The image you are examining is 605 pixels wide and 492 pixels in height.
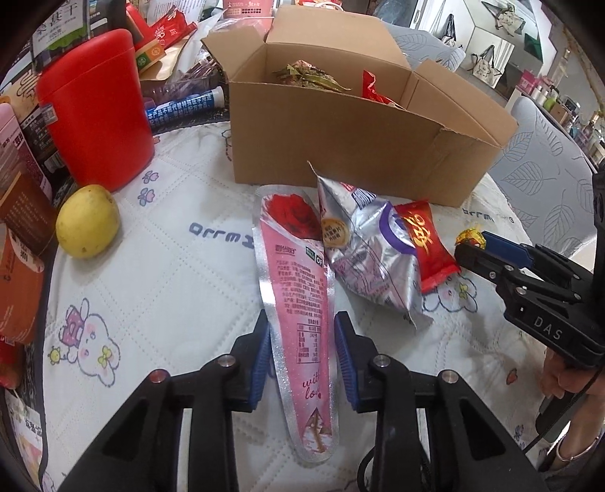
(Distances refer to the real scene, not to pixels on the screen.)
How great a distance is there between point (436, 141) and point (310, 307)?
144 millimetres

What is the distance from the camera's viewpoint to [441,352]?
0.127 m

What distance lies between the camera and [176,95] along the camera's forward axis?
0.729ft

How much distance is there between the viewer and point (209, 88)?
0.767 ft

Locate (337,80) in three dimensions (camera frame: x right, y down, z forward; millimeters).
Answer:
(55, -268, 278)

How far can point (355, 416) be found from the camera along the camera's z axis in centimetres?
10.5

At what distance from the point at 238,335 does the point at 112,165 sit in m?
0.185

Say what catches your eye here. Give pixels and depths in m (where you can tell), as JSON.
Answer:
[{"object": "red canister", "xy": [91, 110]}, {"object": "grey leaf-patterned chair", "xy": [545, 170]}, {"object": "yellow fruit", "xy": [88, 221]}, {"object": "pink cone-shaped packet", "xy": [299, 273], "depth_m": 0.122}, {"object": "red packet", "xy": [427, 242], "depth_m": 0.144}, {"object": "crumpled silver bag", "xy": [363, 246], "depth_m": 0.124}]

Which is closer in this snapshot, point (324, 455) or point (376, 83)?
point (324, 455)

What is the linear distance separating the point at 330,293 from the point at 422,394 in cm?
7.5

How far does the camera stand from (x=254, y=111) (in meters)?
0.123

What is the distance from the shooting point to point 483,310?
14.7cm

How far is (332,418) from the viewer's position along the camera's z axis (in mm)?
100

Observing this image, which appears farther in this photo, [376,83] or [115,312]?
[376,83]

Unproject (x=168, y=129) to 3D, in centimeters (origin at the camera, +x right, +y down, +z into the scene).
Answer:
(-16.6, -15.8, 22.2)

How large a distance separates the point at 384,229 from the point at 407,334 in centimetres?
7.0

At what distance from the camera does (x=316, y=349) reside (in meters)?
0.110

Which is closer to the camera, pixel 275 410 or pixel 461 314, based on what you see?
pixel 275 410
